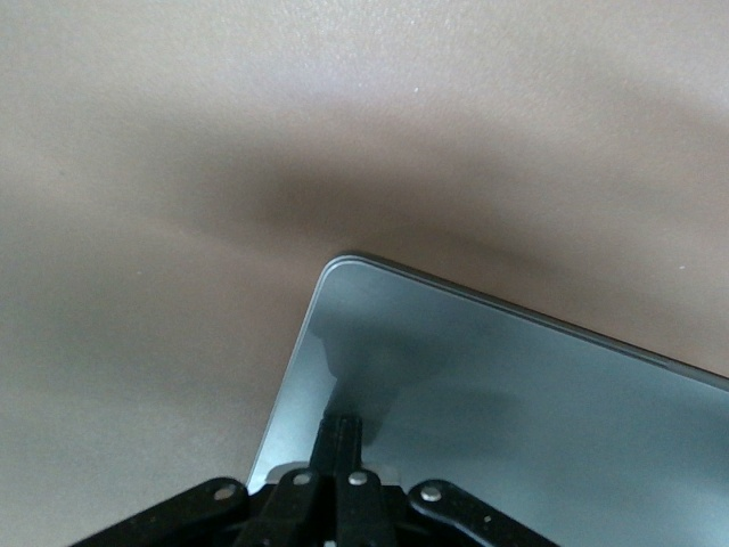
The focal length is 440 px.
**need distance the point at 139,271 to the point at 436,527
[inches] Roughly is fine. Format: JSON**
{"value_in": 5}

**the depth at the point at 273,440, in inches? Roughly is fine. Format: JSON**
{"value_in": 7}

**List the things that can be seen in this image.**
Black gripper, flat grey object, beige surface

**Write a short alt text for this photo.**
A black gripper over the corner of a flat grey object on a beige surface.

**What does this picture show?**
A black gripper is positioned over the rounded corner of a flat, smooth grey device-like object lying on a pale beige surface.

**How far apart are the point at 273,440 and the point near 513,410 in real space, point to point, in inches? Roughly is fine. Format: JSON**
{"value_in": 4}

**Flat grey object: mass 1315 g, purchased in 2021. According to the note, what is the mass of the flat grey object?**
1315 g

